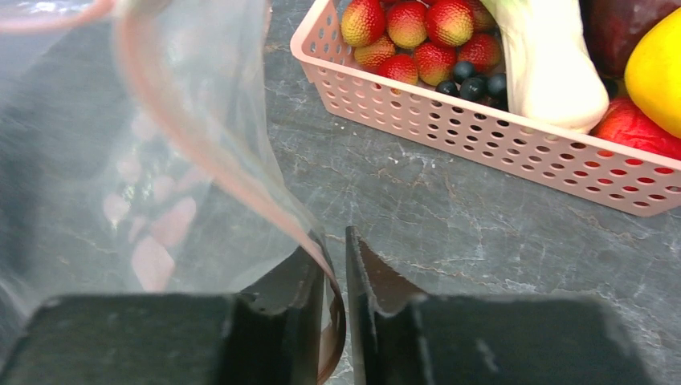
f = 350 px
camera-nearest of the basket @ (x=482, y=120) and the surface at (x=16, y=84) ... The basket @ (x=482, y=120)
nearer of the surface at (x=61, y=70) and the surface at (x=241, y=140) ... The surface at (x=241, y=140)
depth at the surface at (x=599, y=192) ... 24.1 cm
